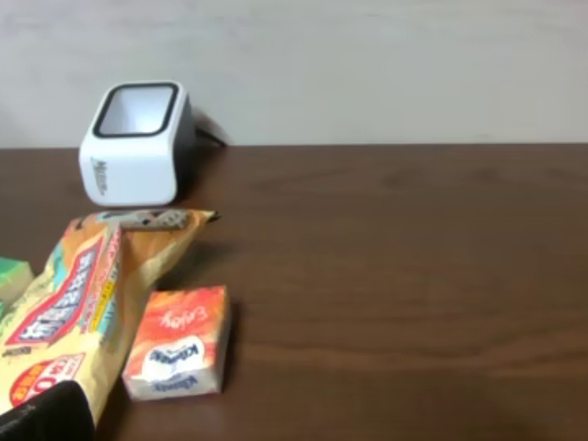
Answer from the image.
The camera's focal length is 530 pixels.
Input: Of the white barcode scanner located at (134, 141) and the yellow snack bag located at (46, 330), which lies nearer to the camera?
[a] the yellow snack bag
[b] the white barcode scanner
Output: a
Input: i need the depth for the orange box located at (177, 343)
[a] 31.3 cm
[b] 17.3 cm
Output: a
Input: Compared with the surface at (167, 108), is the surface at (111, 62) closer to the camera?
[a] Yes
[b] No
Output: b
